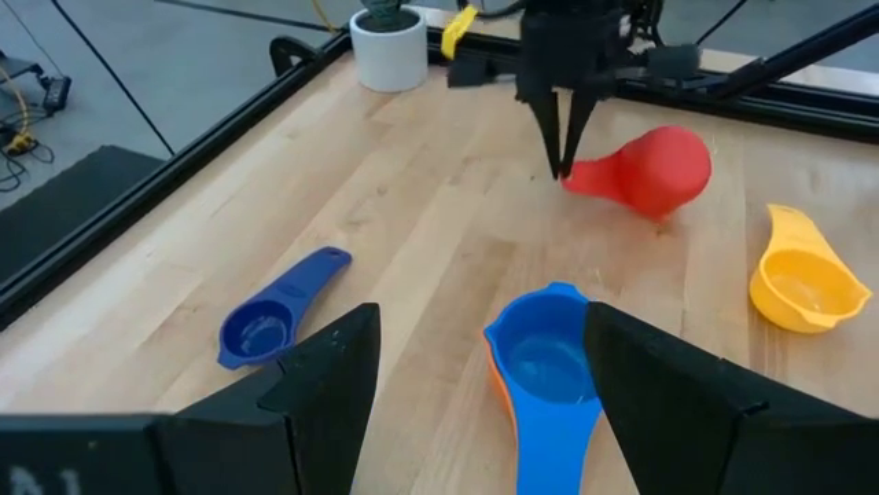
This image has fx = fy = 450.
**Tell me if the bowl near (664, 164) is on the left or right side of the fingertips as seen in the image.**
Right.

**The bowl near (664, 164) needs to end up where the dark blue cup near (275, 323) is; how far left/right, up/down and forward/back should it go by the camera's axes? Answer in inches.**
Left by 12.1 inches, down by 5.0 inches and back by 0.9 inches.

